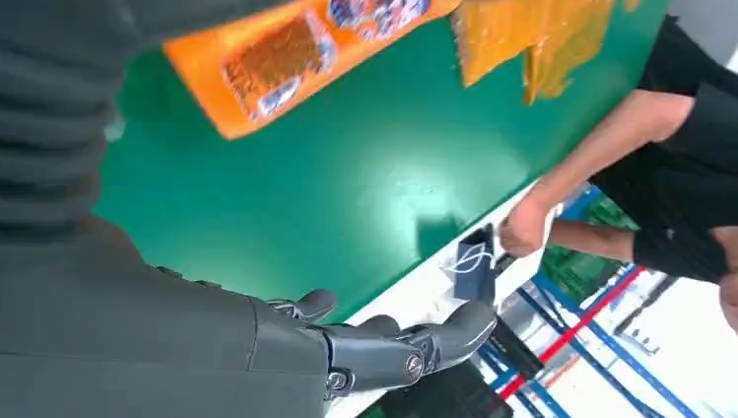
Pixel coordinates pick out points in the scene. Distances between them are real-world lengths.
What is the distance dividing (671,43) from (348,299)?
0.889 m

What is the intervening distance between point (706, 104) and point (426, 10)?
2.352ft

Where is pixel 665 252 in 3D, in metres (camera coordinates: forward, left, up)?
(1.008, -0.730, -0.108)

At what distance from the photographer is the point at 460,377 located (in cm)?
175.8

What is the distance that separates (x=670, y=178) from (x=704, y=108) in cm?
16.6

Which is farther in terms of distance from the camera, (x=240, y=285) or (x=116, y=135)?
(x=240, y=285)

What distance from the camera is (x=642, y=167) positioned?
923 mm

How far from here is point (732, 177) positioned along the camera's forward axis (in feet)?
2.502

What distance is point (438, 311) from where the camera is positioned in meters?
1.001

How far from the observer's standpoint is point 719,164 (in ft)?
2.502

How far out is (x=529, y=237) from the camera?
81.4 cm

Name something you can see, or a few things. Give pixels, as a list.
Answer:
- bottle (286, 60)

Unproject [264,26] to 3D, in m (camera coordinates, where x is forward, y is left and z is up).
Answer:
(0.255, 0.061, 0.107)

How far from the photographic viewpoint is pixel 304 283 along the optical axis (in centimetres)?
59.8

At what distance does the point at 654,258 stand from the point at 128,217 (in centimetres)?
116.5

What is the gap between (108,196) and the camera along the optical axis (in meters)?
0.348
